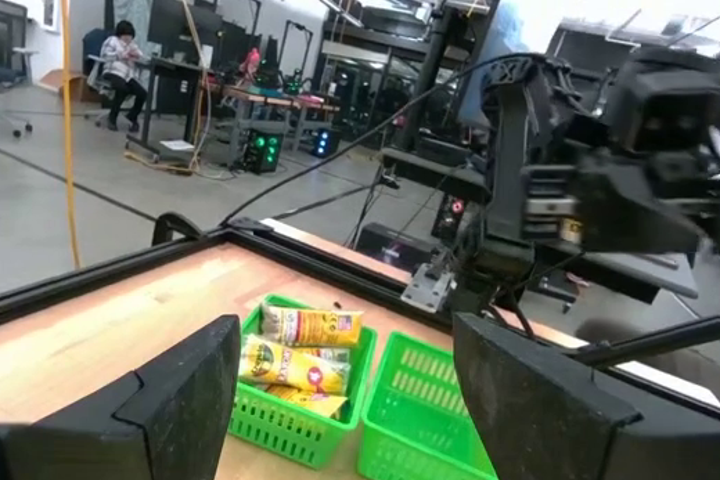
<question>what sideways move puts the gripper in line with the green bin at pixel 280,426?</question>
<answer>left 2.6 centimeters</answer>
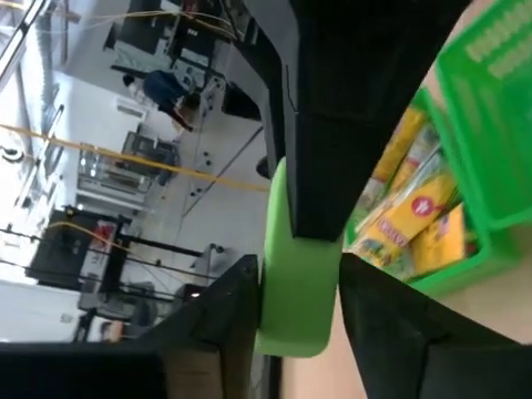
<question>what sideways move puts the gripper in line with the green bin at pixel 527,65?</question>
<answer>right 18.4 centimeters</answer>
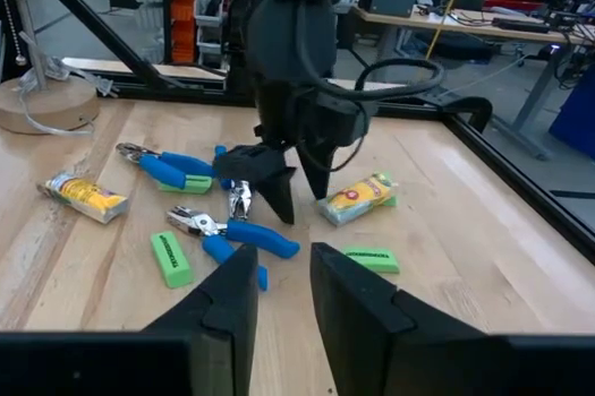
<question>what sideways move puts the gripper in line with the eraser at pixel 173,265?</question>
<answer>left 7.4 centimeters</answer>
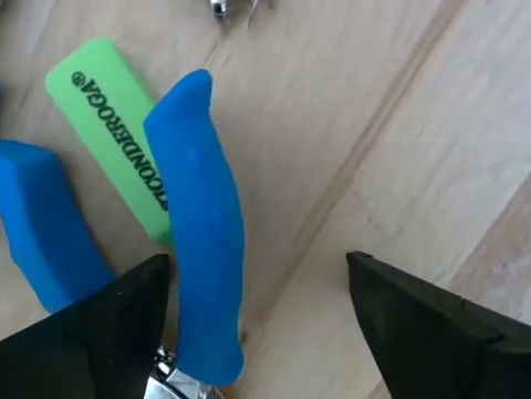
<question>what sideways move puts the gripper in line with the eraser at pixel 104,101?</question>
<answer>left 4.2 centimeters</answer>
